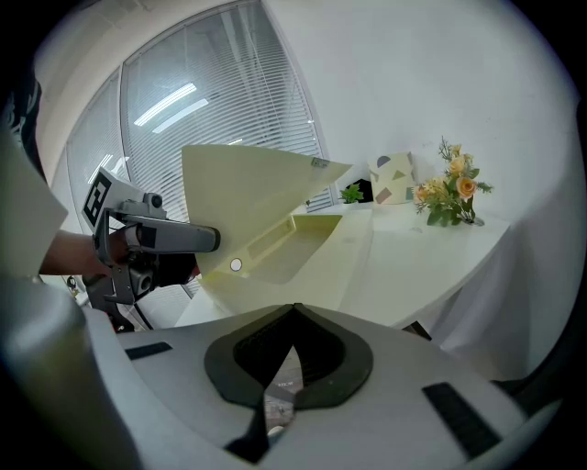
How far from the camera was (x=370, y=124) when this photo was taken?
532 mm

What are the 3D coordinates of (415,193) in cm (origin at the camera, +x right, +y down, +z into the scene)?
(32.1, -11.0, 29.5)

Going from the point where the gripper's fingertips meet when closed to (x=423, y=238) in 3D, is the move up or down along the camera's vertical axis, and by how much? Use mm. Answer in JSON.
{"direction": "up", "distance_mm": 45}

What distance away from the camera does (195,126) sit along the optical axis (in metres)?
0.49

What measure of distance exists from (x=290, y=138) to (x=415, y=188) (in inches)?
22.19

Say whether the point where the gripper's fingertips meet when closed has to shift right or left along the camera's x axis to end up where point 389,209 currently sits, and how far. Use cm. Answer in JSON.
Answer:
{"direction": "right", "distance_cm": 33.8}

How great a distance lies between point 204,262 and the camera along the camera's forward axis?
13.5cm

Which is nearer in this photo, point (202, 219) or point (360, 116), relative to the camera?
point (202, 219)

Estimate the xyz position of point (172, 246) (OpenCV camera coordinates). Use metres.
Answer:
(-0.107, 0.011, 0.098)

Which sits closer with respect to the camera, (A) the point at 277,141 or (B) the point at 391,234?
(B) the point at 391,234

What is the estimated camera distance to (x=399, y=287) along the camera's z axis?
0.16 meters

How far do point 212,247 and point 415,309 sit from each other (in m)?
0.23

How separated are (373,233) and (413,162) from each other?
37.5cm

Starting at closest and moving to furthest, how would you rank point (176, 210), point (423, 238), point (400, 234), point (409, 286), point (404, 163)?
1. point (409, 286)
2. point (423, 238)
3. point (400, 234)
4. point (404, 163)
5. point (176, 210)

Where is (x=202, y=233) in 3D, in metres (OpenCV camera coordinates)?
(-0.081, -0.001, 0.109)

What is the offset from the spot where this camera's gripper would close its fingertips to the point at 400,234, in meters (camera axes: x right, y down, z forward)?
(0.248, -0.052, 0.166)

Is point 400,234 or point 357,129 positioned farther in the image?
point 357,129

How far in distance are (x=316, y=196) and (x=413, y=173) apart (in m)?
0.43

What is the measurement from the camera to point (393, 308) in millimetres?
135

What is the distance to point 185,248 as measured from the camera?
103 mm

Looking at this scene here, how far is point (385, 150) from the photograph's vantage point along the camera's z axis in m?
0.53

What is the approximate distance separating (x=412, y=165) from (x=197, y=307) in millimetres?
763

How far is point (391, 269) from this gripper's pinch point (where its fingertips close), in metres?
0.18

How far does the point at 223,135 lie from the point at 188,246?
0.70m

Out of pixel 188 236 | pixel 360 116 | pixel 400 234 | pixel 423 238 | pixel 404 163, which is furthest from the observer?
pixel 360 116

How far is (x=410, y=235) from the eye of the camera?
0.25m

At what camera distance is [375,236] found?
0.30 metres
